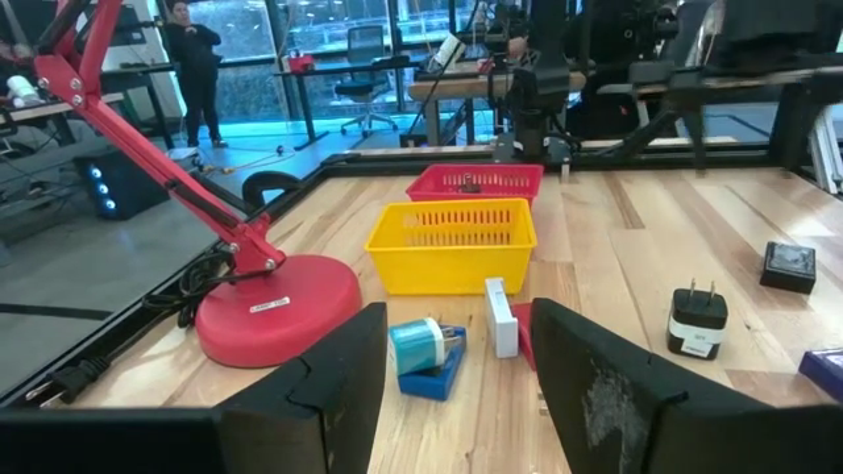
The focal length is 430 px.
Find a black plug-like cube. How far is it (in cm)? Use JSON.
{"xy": [696, 323], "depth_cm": 29.3}
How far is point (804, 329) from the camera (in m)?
0.32
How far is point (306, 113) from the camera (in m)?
4.89
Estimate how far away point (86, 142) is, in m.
3.39
